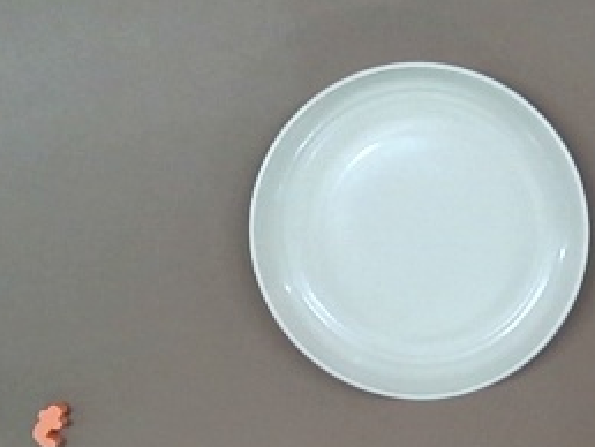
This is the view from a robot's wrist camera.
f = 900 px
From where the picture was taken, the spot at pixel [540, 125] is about 19.5 in away.
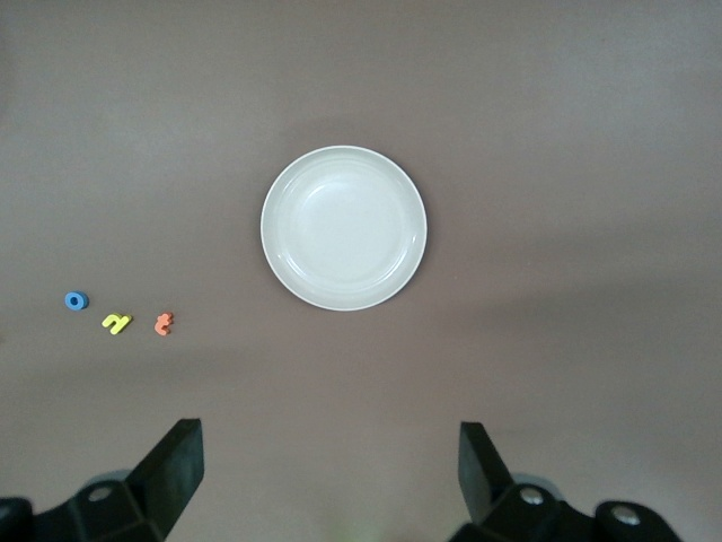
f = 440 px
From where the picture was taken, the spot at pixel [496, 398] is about 23.2 in away.
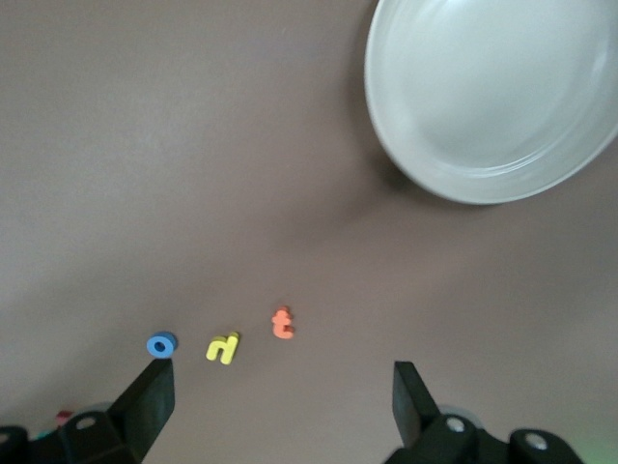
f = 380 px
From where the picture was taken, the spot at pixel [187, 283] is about 13.2 in away.
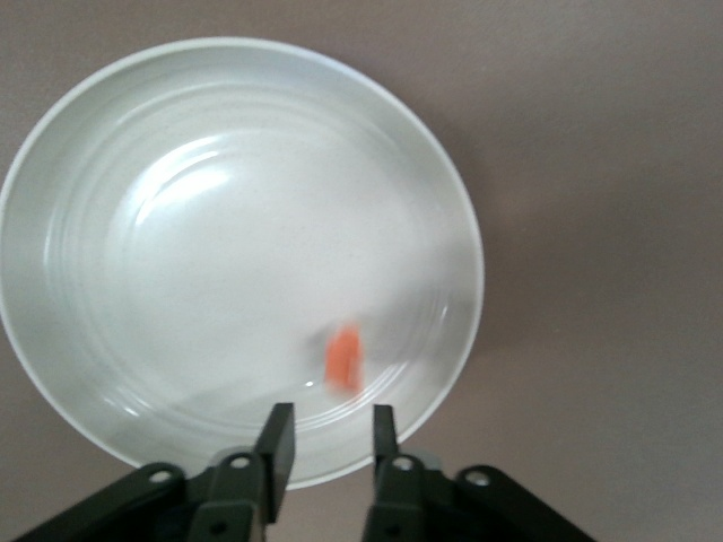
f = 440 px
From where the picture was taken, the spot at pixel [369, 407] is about 8.6 in away.
